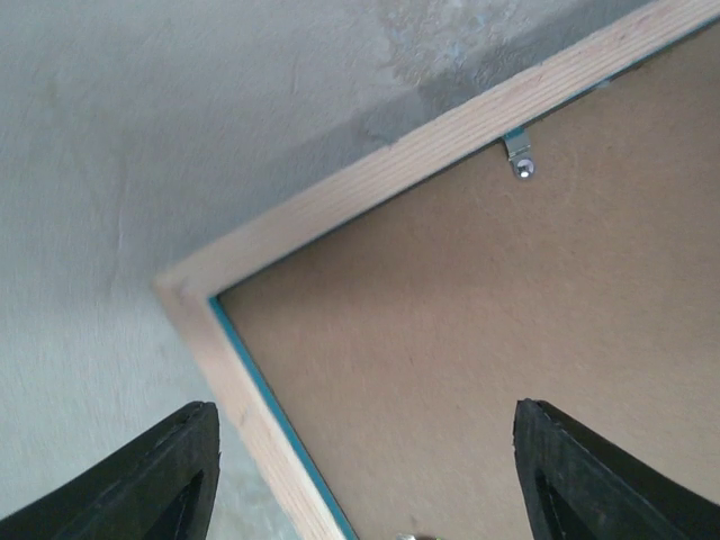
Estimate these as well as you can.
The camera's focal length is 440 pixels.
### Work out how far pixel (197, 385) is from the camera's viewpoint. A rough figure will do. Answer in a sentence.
The camera is separated from pixel (197, 385) by 16 centimetres.

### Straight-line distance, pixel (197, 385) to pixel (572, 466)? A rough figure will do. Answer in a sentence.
The distance separating pixel (197, 385) and pixel (572, 466) is roughly 14 centimetres.

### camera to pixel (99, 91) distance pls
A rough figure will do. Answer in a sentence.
From the viewpoint of this photo, pixel (99, 91) is 16 centimetres away.

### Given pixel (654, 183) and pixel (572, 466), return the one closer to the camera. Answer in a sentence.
Looking at pixel (654, 183) and pixel (572, 466), what sits nearer the lens is pixel (572, 466).

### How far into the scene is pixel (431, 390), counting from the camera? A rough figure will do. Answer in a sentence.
From where the picture was taken, pixel (431, 390) is about 16 centimetres away.

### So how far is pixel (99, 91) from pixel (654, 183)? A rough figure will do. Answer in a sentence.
The real-world distance between pixel (99, 91) and pixel (654, 183) is approximately 20 centimetres.

